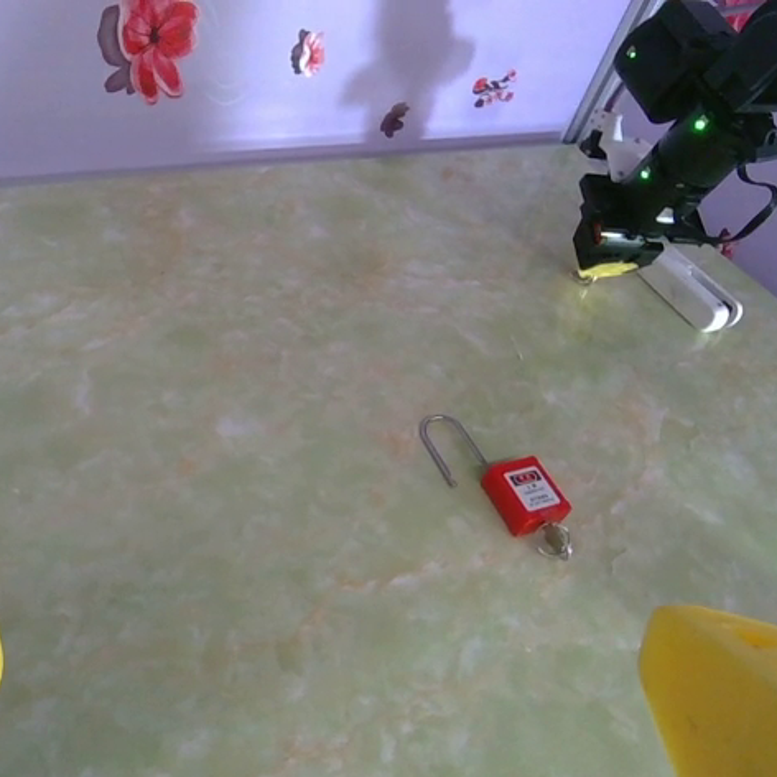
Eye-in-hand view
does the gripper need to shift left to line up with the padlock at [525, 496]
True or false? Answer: False.
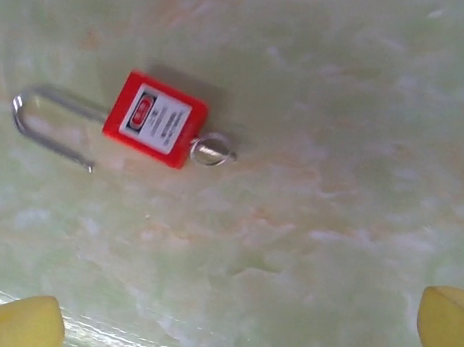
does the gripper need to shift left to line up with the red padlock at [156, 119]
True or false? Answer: True.
